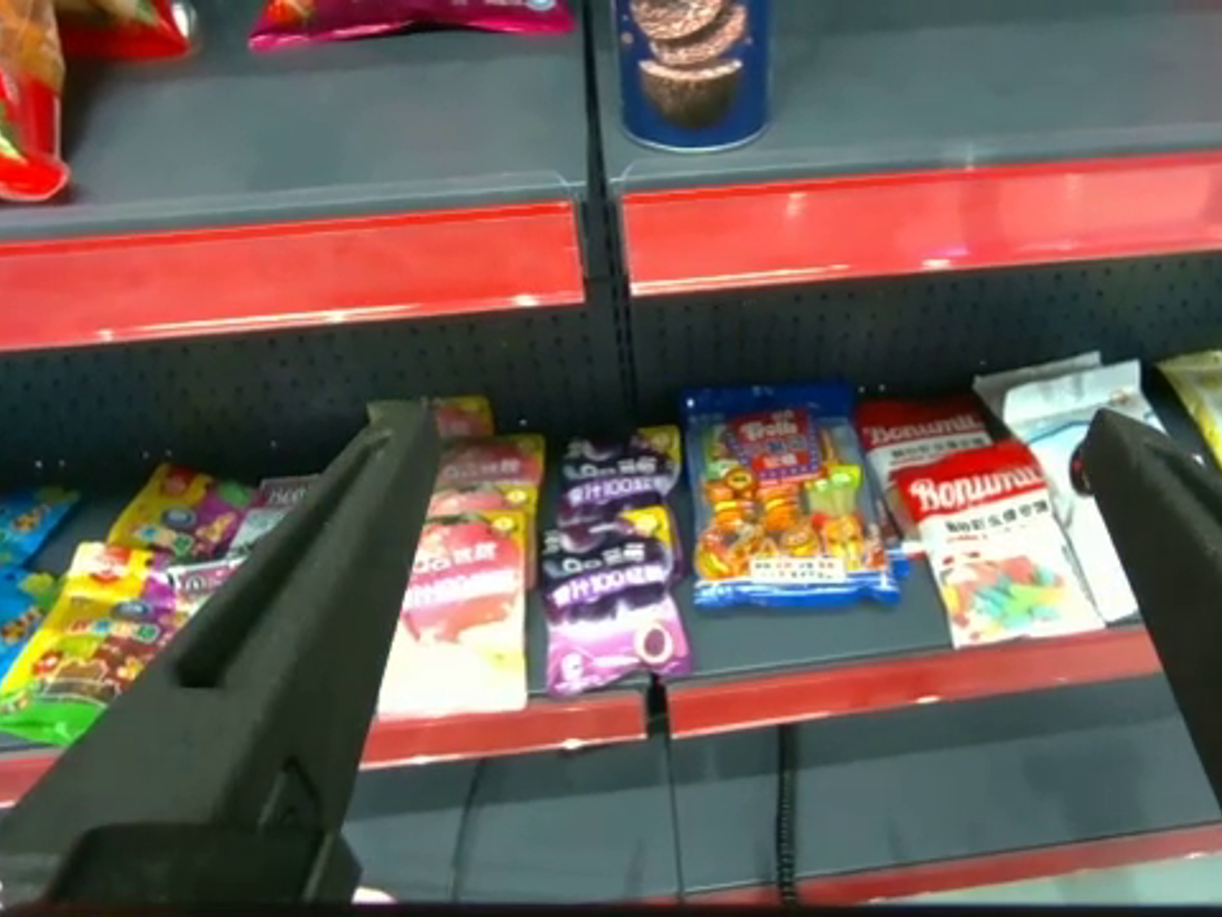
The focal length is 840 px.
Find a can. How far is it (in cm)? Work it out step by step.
Pixel: (691, 42)
Edge pixels: (619, 75), (767, 75)
Apparent span = 767 − 619 = 148 px
True span ≈ 6.5 cm
Distance from the camera = focal length × true span ÷ apparent span = 840 × 6.5 ÷ 148 = 36.9 cm
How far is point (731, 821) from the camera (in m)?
1.01
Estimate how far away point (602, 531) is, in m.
0.74
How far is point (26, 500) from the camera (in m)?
0.82
